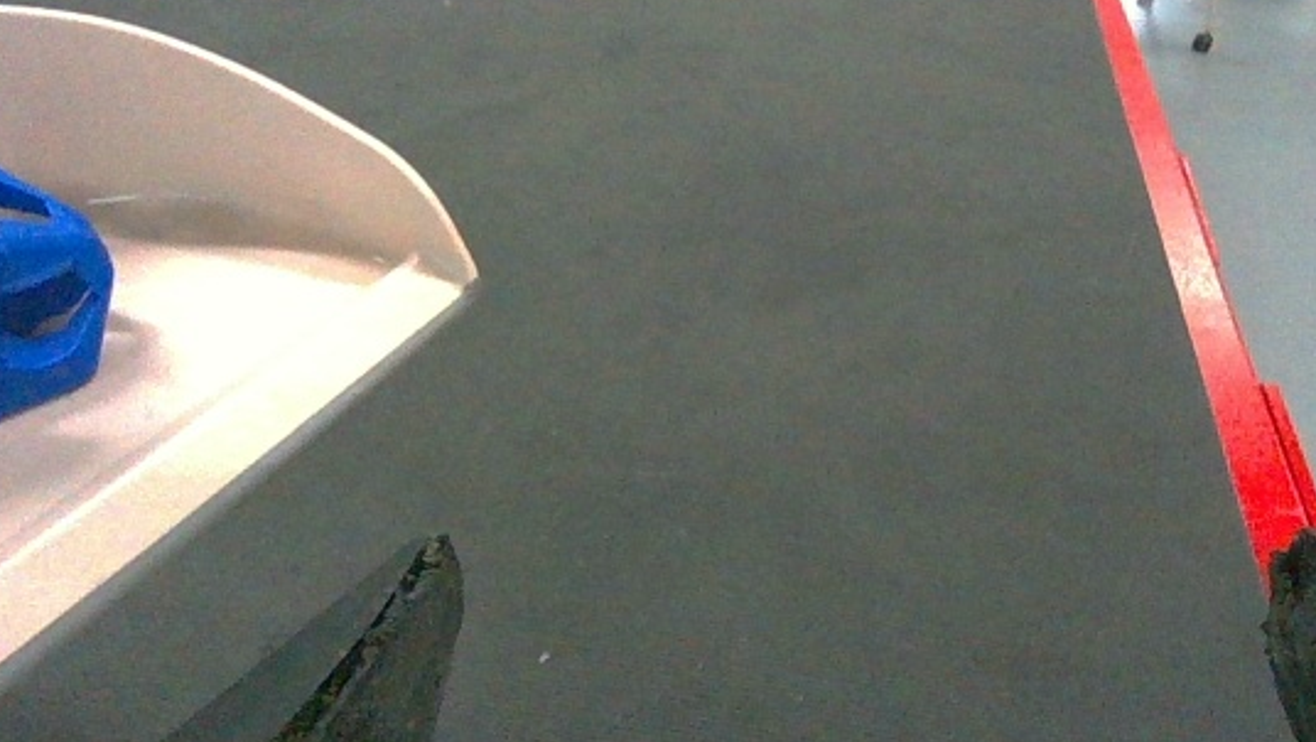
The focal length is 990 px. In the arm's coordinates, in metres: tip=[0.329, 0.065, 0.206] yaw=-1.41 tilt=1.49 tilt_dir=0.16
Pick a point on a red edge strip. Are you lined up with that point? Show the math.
Red edge strip: pixel (1275, 487)
Going straight down, the gripper lands: below the picture
Offset right in the picture: about 0.228 m
Offset up in the picture: about 0.274 m
Picture right, in the arm's axes = (cos(yaw), sin(yaw)) = (cos(-1.41), sin(-1.41)) = (0.160, -0.987)
Picture up, in the arm's axes = (-sin(yaw), cos(yaw)) = (0.987, 0.160)
Move = offset right * picture right + offset up * picture up = 0.228 * (0.160, -0.987) + 0.274 * (0.987, 0.160) = (0.307, -0.181) m
Target = tip + move = (0.329, 0.065) + (0.307, -0.181) = (0.636, -0.116) m
Distance to move = sqrt(0.307^2 + (-0.181)^2) = 0.356 m
Lined up (within 0.02 m)? 0.356 >= 0.02, so no
